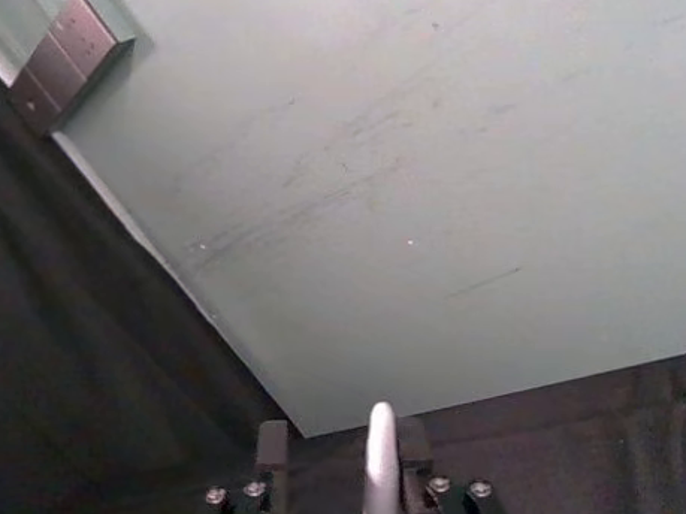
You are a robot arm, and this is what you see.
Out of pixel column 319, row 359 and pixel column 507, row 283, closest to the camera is pixel column 507, row 283.
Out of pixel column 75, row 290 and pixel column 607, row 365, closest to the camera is pixel column 607, row 365.
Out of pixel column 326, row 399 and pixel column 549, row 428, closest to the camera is pixel column 549, row 428.
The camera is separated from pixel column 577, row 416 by 15 inches.
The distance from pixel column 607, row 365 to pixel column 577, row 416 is 17 inches.
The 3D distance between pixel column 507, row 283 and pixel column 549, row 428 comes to 15 inches.
